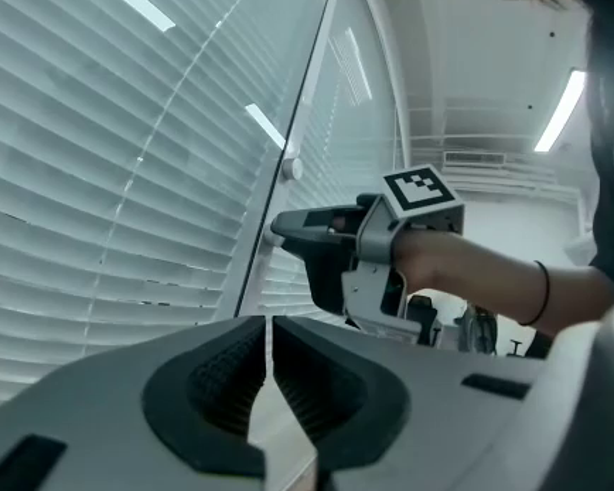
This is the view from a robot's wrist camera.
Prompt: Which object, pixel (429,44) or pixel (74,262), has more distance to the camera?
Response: Pixel (429,44).

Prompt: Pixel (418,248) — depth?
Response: 18.5 centimetres.

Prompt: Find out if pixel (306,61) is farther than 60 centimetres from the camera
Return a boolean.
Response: False

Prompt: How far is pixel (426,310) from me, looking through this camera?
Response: 352.5 centimetres.

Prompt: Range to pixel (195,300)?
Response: 24.1 centimetres.

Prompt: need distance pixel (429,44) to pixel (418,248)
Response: 310.5 centimetres.

